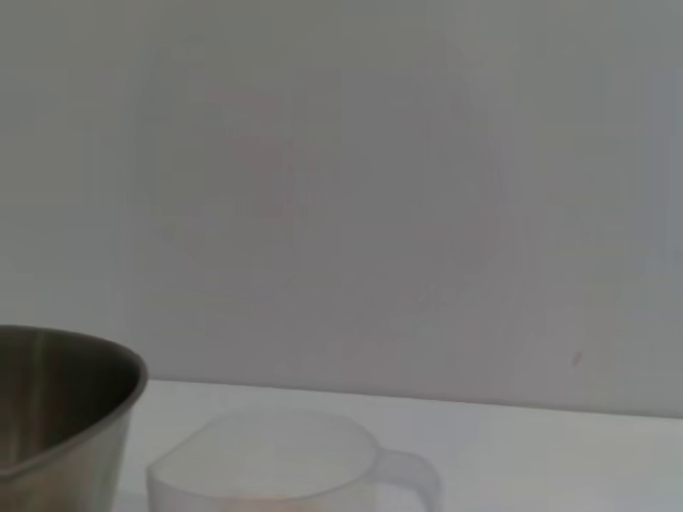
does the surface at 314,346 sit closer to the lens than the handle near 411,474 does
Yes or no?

No

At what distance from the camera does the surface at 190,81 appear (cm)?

~46.3 cm

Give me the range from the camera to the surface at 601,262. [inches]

~18.0 in

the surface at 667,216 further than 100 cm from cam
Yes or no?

No

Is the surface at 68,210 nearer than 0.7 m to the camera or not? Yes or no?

Yes

